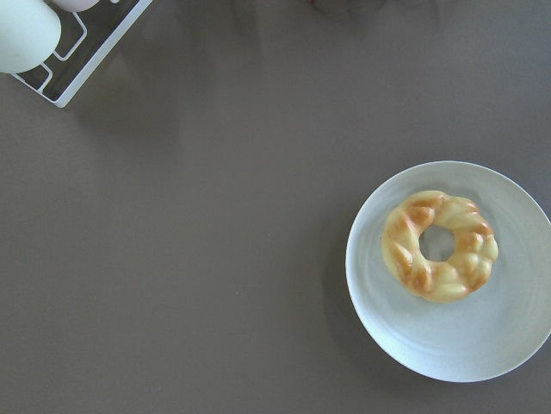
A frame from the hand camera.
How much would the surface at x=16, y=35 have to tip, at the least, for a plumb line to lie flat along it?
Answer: Approximately 21 degrees.
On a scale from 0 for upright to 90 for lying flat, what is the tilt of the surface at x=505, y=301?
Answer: Approximately 78 degrees.
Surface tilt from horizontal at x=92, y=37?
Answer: Approximately 53 degrees.
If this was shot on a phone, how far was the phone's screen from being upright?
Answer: Approximately 79 degrees.
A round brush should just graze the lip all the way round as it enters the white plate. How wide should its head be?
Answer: Approximately 7.5 in.
